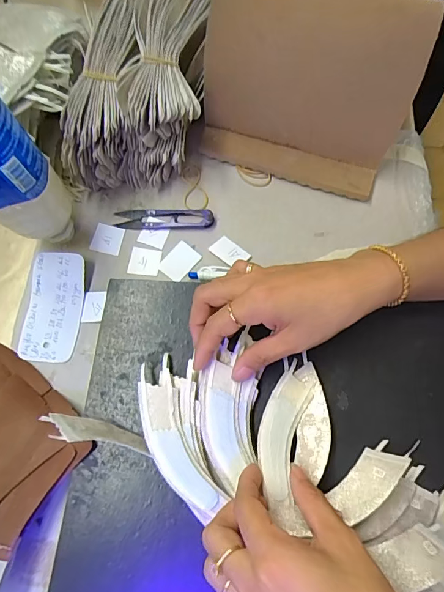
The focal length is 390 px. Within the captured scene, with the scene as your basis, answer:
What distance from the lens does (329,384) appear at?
0.319 m

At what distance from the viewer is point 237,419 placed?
296 mm

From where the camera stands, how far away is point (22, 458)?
308 millimetres

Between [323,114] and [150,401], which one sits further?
[323,114]

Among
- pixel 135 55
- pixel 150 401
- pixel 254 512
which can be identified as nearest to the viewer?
pixel 254 512

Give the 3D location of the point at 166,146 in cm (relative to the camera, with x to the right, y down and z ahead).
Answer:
(-5.3, -14.3, 37.2)

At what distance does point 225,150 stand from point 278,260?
0.438 ft

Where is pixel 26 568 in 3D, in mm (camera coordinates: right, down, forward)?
(-153, 213, 305)

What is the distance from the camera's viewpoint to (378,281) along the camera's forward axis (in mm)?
271

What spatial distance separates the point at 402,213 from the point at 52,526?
0.420 meters

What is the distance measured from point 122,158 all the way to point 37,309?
0.551 ft

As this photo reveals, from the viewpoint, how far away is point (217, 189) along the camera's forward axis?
16.13 inches

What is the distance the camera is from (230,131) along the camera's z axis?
0.414m

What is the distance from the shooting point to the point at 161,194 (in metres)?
0.410

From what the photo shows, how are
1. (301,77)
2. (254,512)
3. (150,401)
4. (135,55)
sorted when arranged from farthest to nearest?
1. (135,55)
2. (301,77)
3. (150,401)
4. (254,512)

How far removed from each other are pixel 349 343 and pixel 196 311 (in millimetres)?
131

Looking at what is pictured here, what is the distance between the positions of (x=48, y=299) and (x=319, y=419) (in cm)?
26.7

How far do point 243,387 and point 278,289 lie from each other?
87mm

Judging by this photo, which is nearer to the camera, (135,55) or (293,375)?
(293,375)

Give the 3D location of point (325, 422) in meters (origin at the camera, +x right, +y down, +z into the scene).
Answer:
(0.078, 0.096, 0.296)

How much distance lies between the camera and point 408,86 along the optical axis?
0.335 meters

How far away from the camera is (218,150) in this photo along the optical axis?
0.414 meters

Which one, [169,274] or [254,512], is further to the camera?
[169,274]
